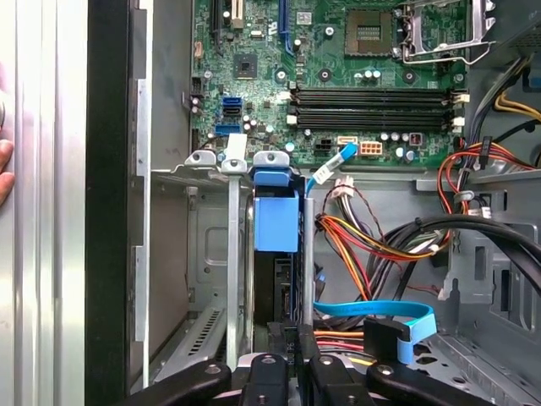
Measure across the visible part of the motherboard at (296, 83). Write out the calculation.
True span ≈ 24.2 cm
Opposite edges: (192, 83), (465, 83)
Apparent span = 465 - 192 = 273 px
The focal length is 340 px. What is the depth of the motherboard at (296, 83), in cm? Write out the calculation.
Depth = focal length · true span / apparent span = 340 · 24.2 / 273 = 30.1 cm
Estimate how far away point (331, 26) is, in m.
0.296
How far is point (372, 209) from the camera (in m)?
0.307
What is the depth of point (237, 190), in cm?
16.4
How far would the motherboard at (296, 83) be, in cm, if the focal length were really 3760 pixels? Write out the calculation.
Depth = focal length · true span / apparent span = 3760 · 24.2 / 273 = 333.3 cm
